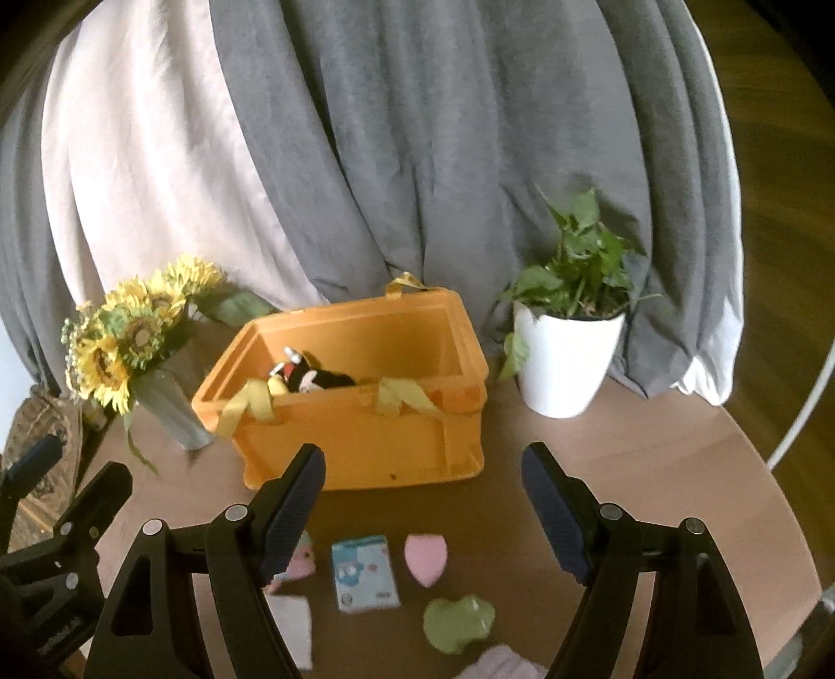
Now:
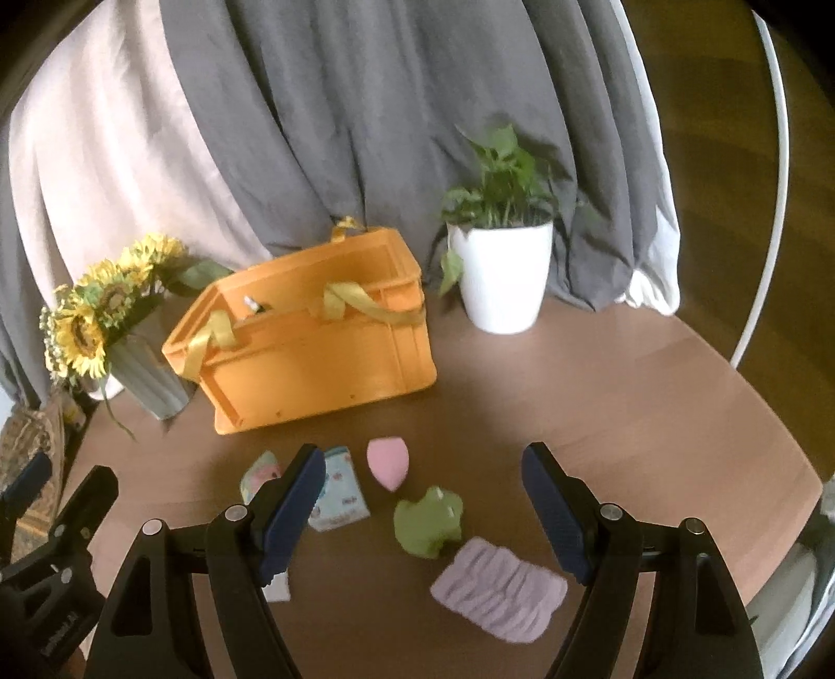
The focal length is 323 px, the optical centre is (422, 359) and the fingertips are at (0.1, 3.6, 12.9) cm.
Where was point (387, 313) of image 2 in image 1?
[445, 414]
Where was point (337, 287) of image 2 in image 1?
[394, 383]
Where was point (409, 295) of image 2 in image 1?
[471, 396]
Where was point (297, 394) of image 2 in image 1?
[335, 467]
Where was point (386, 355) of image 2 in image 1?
[436, 445]
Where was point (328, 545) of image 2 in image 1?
[356, 629]
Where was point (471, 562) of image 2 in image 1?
[494, 669]
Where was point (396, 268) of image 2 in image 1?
[455, 342]
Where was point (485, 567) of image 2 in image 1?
[506, 676]
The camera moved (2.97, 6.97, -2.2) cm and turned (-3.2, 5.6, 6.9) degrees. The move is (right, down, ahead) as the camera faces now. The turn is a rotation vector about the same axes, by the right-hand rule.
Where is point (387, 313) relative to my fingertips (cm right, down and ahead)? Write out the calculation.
In image 1: (445, 414)
Lens distortion: small
Without the rotation = (445, 414) rotated by (3.2, -5.6, -6.9) degrees = (419, 394)
Parallax in y = 394 − 313 = 81 px
Pixels from centre = 394 − 359 = 35 px
Depth = (focal length × move down − pixels from centre × move ahead) / parallax = (323 × 6.97 − 35 × (-2.2)) / 81 = (2251.31 − (-77)) / 81 = 2328.31 / 81 = 28.7 cm
Right of the camera = (x − centre x) × depth / focal length = (387 − 422) × 28.7 / 323 = -3.1 cm
Down from the camera = (y − centre y) × depth / focal length = (313 − 359) × 28.7 / 323 = -4.1 cm
Offset = (right, down, depth) − fingertips = (-3.1, -4.1, 28.7) − (0.1, 3.6, 12.9) = (-3.2, -7.7, 15.8) cm
Between the fingers? no
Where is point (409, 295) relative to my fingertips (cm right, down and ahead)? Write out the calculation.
In image 1: (471, 396)
Lens distortion: small
Without the rotation = (471, 396) rotated by (3.2, -5.6, -6.9) degrees = (442, 373)
Parallax in y = 373 − 295 = 78 px
Pixels from centre = 373 − 359 = 14 px
Depth = (focal length × move down − pixels from centre × move ahead) / parallax = (323 × 6.97 − 14 × (-2.2)) / 78 = (2251.31 − (-30.8)) / 78 = 2282.11 / 78 = 29.3 cm
Right of the camera = (x − centre x) × depth / focal length = (409 − 422) × 29.3 / 323 = -1.2 cm
Down from the camera = (y − centre y) × depth / focal length = (295 − 359) × 29.3 / 323 = -5.8 cm
Offset = (right, down, depth) − fingertips = (-1.2, -5.8, 29.3) − (0.1, 3.6, 12.9) = (-1.3, -9.4, 16.4) cm
Between the fingers? no
